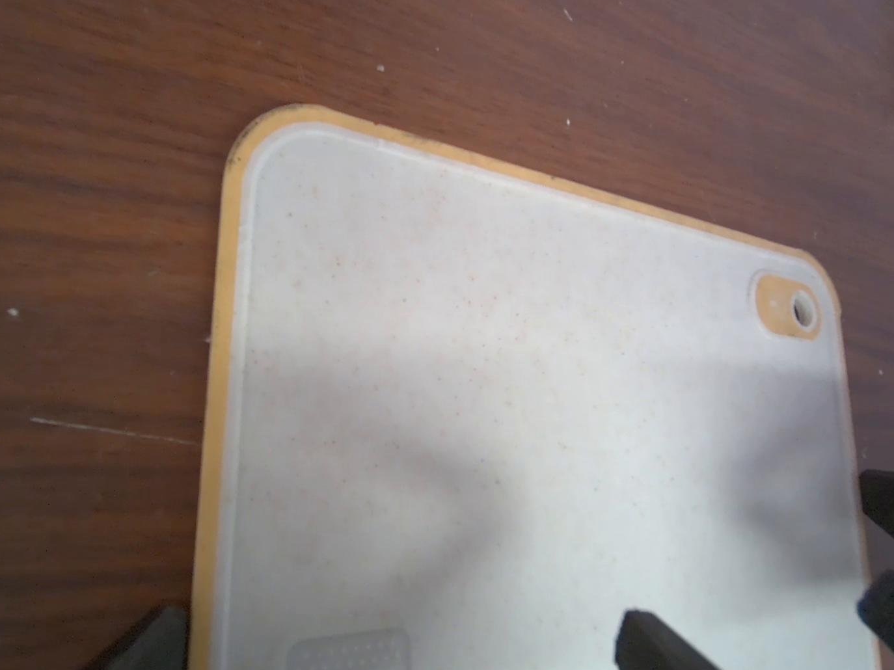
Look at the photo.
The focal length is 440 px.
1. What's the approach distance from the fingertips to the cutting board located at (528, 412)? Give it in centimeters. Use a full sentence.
Only counting the approach direction, the cutting board located at (528, 412) is forward of the fingertip plane by 4.9 centimeters.
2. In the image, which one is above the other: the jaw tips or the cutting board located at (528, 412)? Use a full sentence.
In the image, the cutting board located at (528, 412) is above the jaw tips.
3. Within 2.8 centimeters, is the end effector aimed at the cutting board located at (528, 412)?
No.
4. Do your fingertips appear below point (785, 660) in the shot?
No.
